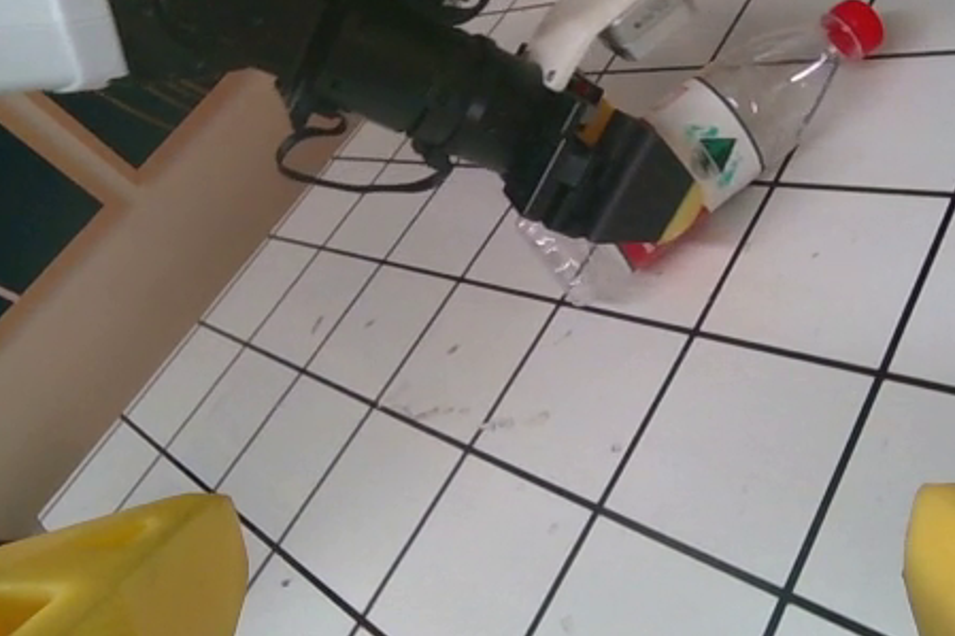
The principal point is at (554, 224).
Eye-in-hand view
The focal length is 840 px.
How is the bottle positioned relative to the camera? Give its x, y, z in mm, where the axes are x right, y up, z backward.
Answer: (101, 59, -453)
